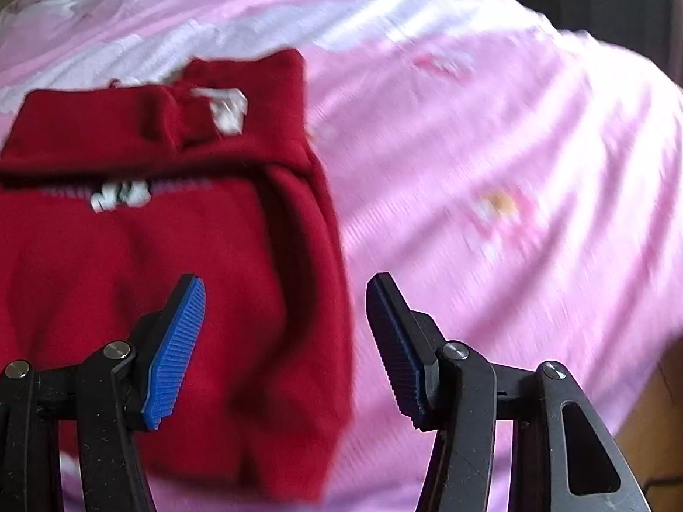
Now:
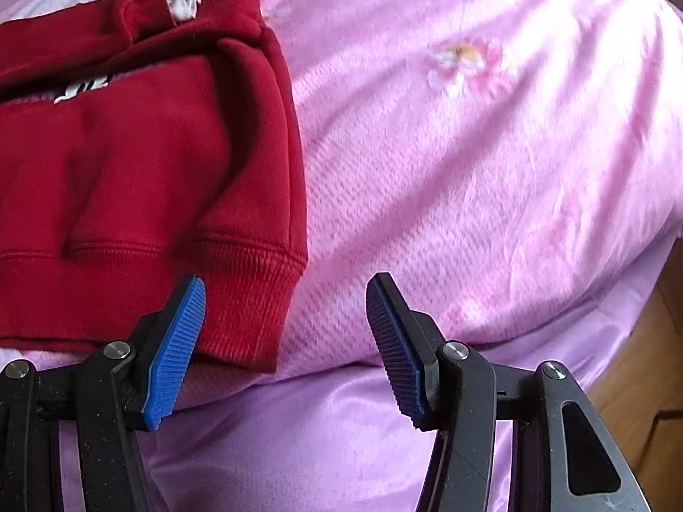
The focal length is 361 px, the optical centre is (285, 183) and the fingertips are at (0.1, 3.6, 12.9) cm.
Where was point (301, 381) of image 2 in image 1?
[338, 505]
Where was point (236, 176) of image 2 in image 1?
[294, 344]
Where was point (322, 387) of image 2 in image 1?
[355, 505]
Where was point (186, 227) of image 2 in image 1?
[243, 383]
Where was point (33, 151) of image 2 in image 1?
[73, 263]
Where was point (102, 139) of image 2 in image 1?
[153, 275]
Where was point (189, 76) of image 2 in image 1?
[237, 209]
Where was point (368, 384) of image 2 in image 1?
[396, 500]
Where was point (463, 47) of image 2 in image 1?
[500, 194]
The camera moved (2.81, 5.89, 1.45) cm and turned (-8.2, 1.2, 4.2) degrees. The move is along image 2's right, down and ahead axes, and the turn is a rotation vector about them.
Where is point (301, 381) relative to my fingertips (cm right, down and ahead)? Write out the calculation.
In image 1: (338, 505)
Lens distortion: too large to triangulate
Depth by eye ≈ 14.2 cm
Right of the camera ≈ 0.7 cm
Down from the camera ≈ 8.8 cm
Offset = (right, down, depth) - fingertips = (0.7, 8.8, 14.2) - (0.1, 3.6, 12.9) = (0.6, 5.2, 1.3) cm
Is that point where the fingertips would close? no
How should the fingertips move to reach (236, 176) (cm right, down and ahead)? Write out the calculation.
In image 1: (294, 344)
Lens distortion: too large to triangulate
Depth by eye ≈ 16.5 cm
Right of the camera = (x - centre x) * depth / focal length = (236 - 285) * 16.5 / 361 = -2.2 cm
Down from the camera = (y - centre y) * depth / focal length = (176 - 183) * 16.5 / 361 = -0.3 cm
Offset = (right, down, depth) - fingertips = (-2.2, -0.3, 16.5) - (0.1, 3.6, 12.9) = (-2.3, -3.9, 3.6) cm
Is that point where the fingertips would close? no
